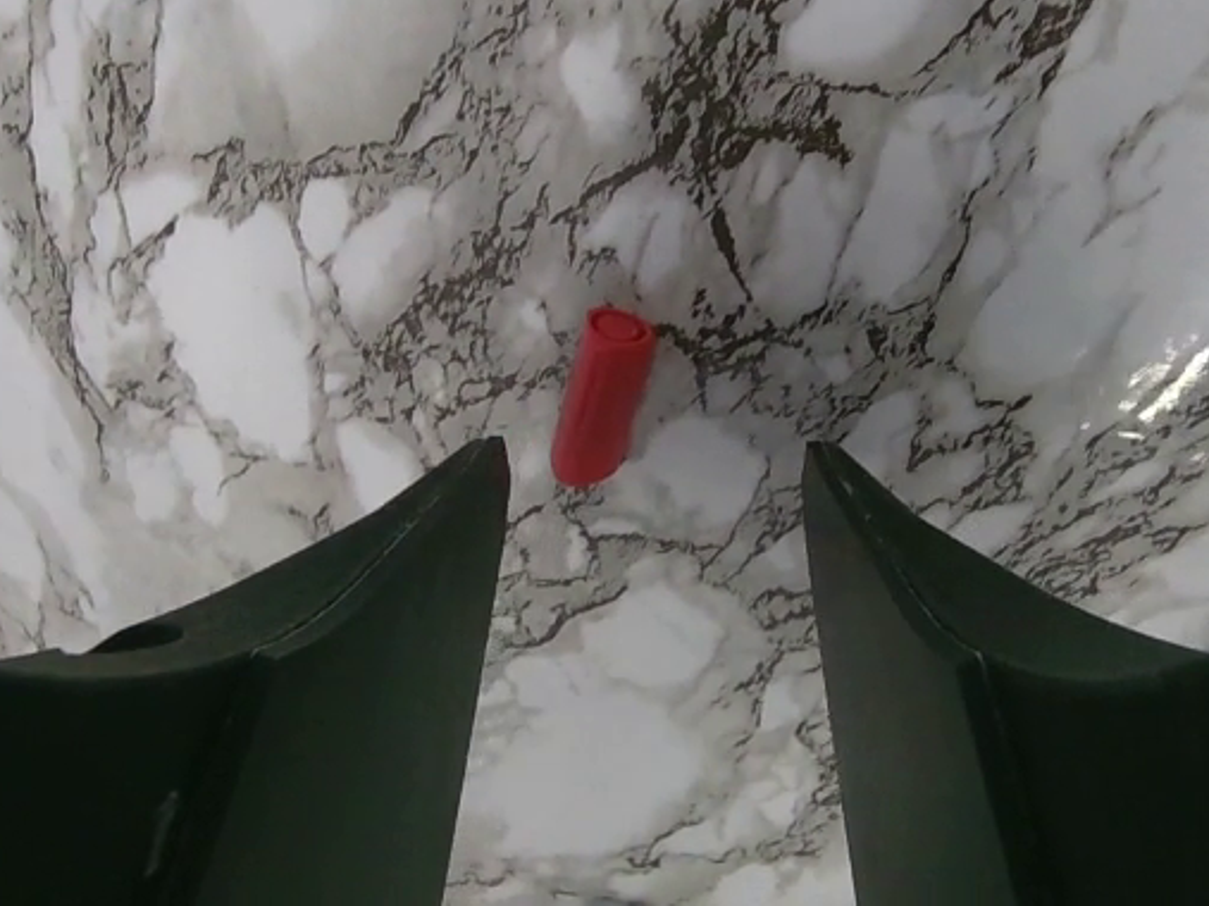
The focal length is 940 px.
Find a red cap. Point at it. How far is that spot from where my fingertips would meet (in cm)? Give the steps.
Where the fingertips would meet: pixel (655, 463), depth ≈ 14.9 cm
Red cap: pixel (611, 368), depth ≈ 15.2 cm
Ahead = object depth - fingertip depth = 15.2 - 14.9 = 0.3 cm
Right of the fingertips ≈ -0.7 cm
Down from the fingertips ≈ -1.5 cm
Distance = sqrt(ahead^2 + right^2 + down^2) = sqrt(0.3^2 + (-0.7)^2 + (-1.5)^2) = 1.7 cm
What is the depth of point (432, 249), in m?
0.163
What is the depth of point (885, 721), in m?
0.082
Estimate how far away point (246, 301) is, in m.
0.183
